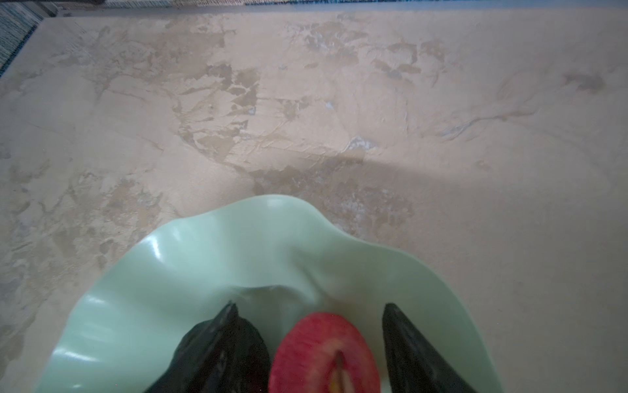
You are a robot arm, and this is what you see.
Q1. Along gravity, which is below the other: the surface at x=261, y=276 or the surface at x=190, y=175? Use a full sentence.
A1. The one that's lower is the surface at x=190, y=175.

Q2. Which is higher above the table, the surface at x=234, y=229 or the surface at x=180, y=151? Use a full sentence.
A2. Of the surface at x=234, y=229 and the surface at x=180, y=151, the surface at x=234, y=229 is higher.

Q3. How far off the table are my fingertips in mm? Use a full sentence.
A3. The fingertips are 62 millimeters off the table.

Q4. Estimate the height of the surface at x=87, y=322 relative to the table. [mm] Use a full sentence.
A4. Relative to the table, the height of the surface at x=87, y=322 is 58 millimeters.

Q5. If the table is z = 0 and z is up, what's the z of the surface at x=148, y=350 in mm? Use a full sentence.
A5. Relative to the table, the height of the surface at x=148, y=350 is 30 millimeters.

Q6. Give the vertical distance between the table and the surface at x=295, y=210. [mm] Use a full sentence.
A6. Measured up from the table, the surface at x=295, y=210 is at 63 millimeters.

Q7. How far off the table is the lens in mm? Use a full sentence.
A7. The camera is 165 millimeters above the table.

